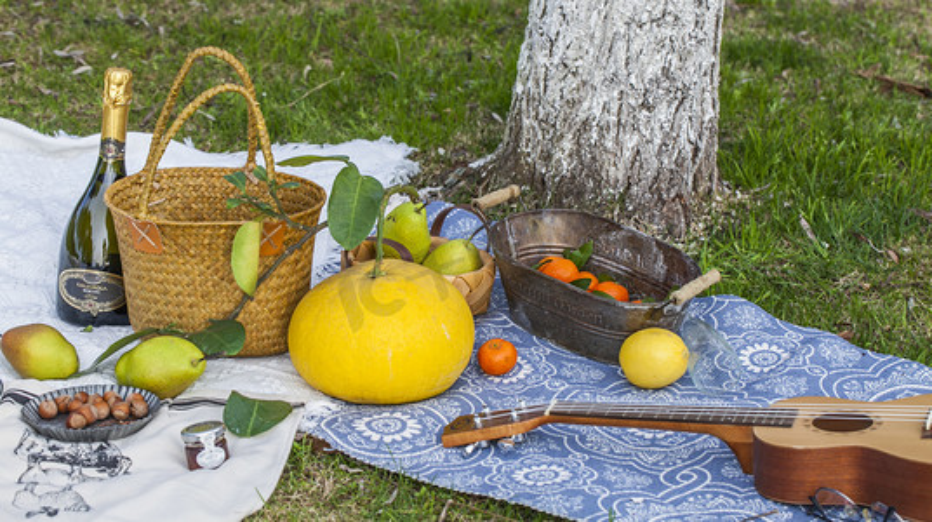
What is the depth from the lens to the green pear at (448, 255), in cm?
320.3
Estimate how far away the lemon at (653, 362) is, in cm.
280.7
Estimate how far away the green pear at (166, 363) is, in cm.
262.1
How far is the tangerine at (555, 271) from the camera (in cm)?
314.8
